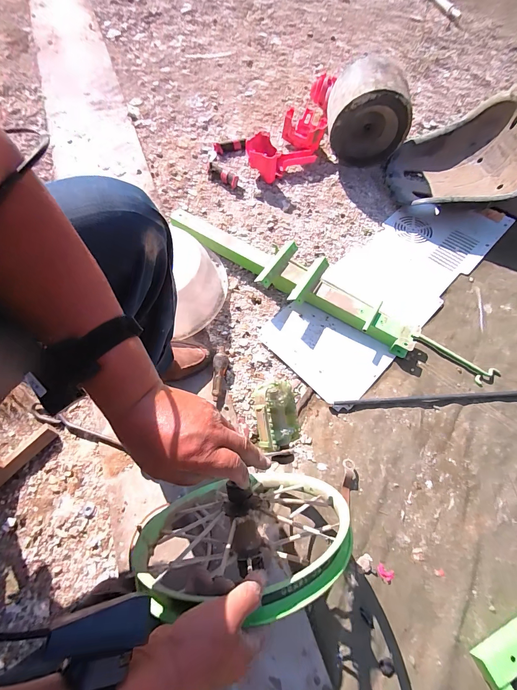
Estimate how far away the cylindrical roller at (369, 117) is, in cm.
95.0
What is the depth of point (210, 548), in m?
0.43
